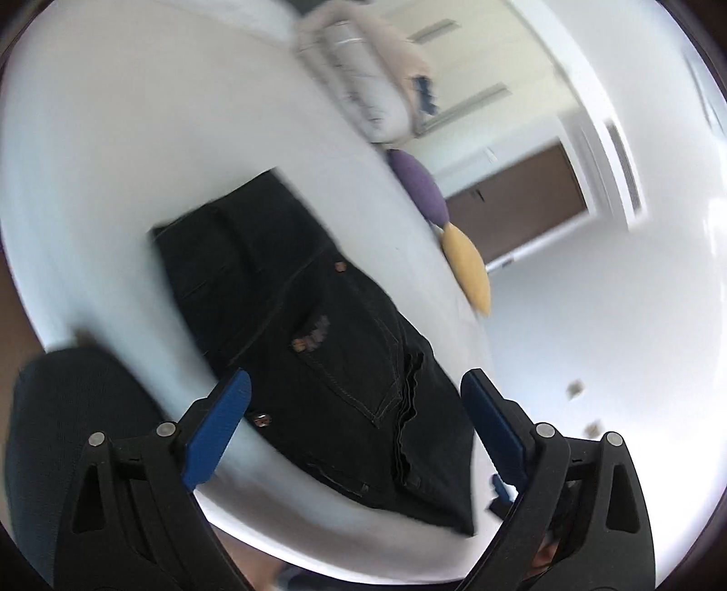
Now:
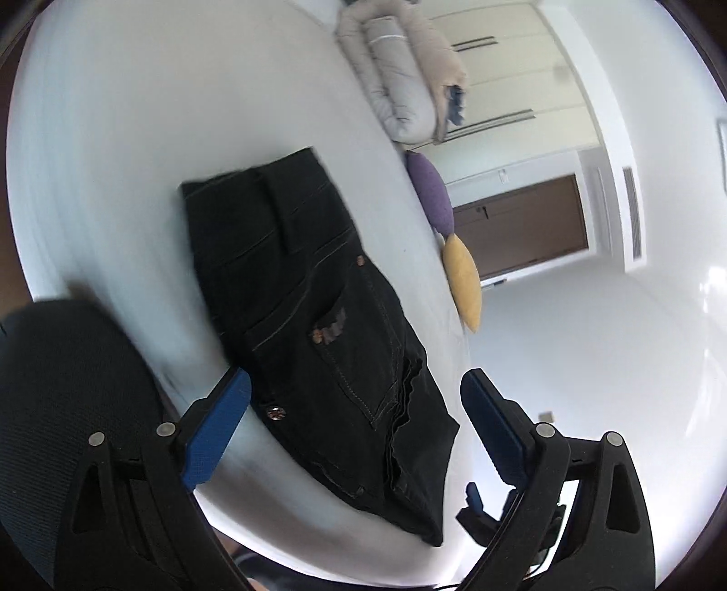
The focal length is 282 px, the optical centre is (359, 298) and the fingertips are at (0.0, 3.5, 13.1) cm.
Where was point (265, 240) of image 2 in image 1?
[227, 265]
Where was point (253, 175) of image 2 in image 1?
[209, 209]
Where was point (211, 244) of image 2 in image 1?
[181, 277]
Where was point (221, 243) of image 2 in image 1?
[190, 273]
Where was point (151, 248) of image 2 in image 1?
[133, 288]
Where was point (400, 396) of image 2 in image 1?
[404, 392]
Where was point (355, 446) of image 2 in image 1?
[355, 443]
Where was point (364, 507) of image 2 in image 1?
[375, 504]
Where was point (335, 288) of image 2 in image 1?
[312, 298]
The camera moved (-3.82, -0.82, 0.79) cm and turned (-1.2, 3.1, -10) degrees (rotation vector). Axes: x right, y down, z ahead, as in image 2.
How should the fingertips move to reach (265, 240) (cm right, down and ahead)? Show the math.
Match in image 1: (227, 265)
Lens distortion: too large to triangulate
Depth by eye ≈ 19.5 cm
Right of the camera ≈ -6.8 cm
Down from the camera ≈ -4.2 cm
From the fingertips = (right, down, depth) - fingertips = (-6.8, -4.2, 19.5) - (0.0, 3.5, 13.1) = (-6.8, -7.7, 6.4) cm
Between the fingers? no
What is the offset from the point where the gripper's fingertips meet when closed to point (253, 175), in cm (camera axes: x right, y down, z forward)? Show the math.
Match in image 1: (209, 209)
Lens distortion: too large to triangulate
Depth by eye ≈ 19.7 cm
Right of the camera ≈ -8.4 cm
Down from the camera ≈ -9.7 cm
From the fingertips = (right, down, depth) - fingertips = (-8.4, -9.7, 19.7) - (0.0, 3.5, 13.1) = (-8.4, -13.2, 6.6) cm
Between the fingers? no
